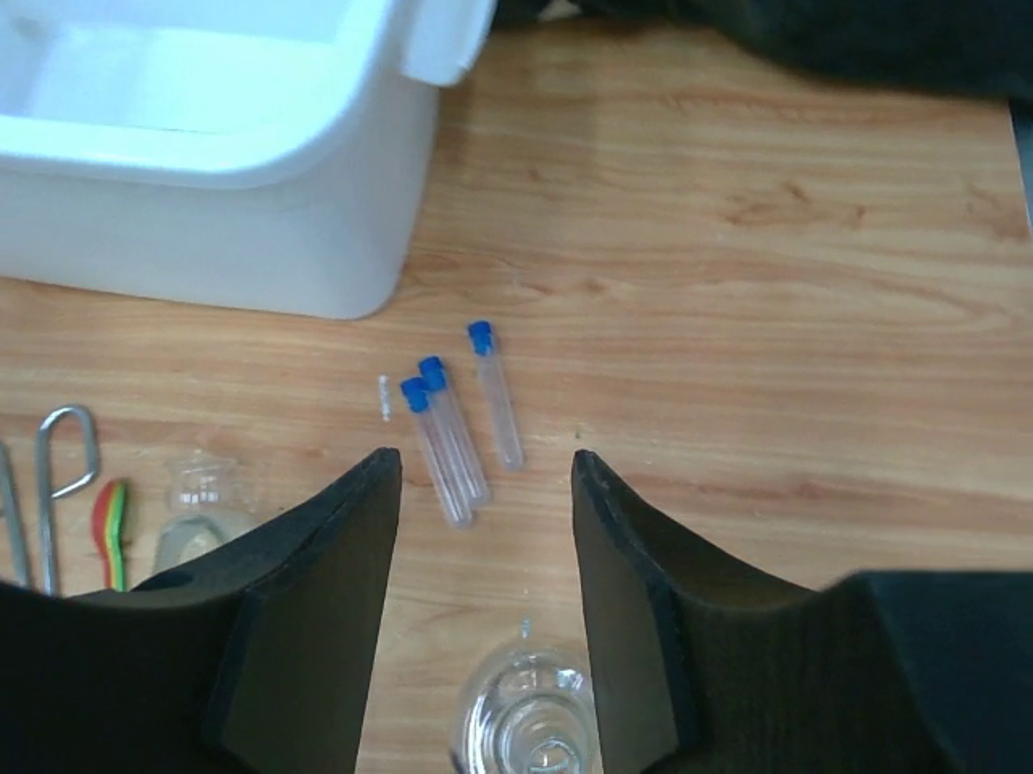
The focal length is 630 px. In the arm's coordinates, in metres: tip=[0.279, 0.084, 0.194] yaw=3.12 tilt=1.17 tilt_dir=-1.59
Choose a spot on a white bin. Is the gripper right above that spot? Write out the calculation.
White bin: pixel (205, 152)
Where the gripper would land: (500, 529)
Error right in the picture ≈ -0.084 m
Error up in the picture ≈ 0.093 m
Picture right, in the arm's axes = (cos(yaw), sin(yaw)) = (cos(3.12), sin(3.12)) = (-1.000, 0.022)
Picture up, in the arm's axes = (-sin(yaw), cos(yaw)) = (-0.022, -1.000)
Move = error right * picture right + error up * picture up = -0.084 * (-1.000, 0.022) + 0.093 * (-0.022, -1.000) = (0.082, -0.095) m
Goal = tip + move = (0.279, 0.084) + (0.082, -0.095) = (0.361, -0.011) m
Distance to move = sqrt(0.082^2 + (-0.095)^2) = 0.125 m
Lined up (within 0.02 m)? 0.125 >= 0.02, so no
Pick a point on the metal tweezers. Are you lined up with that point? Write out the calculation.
Metal tweezers: pixel (44, 482)
Where the gripper would land: (500, 529)
Error right in the picture ≈ -0.243 m
Error up in the picture ≈ 0.022 m
Picture right, in the arm's axes = (cos(yaw), sin(yaw)) = (cos(3.12), sin(3.12)) = (-1.000, 0.022)
Picture up, in the arm's axes = (-sin(yaw), cos(yaw)) = (-0.022, -1.000)
Move = error right * picture right + error up * picture up = -0.243 * (-1.000, 0.022) + 0.022 * (-0.022, -1.000) = (0.243, -0.027) m
Goal = tip + move = (0.279, 0.084) + (0.243, -0.027) = (0.522, 0.057) m
Distance to move = sqrt(0.243^2 + (-0.027)^2) = 0.244 m
Lined up (within 0.02 m)? 0.244 >= 0.02, so no
